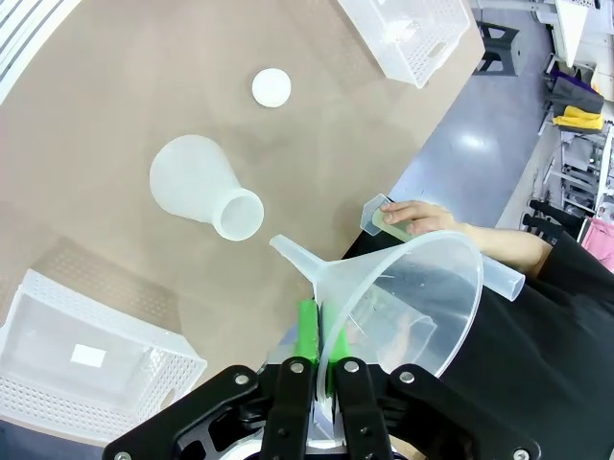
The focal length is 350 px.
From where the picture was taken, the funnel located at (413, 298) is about 181mm away.
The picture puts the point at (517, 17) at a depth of 2264mm.
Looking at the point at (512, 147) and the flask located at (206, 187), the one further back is the point at (512, 147).
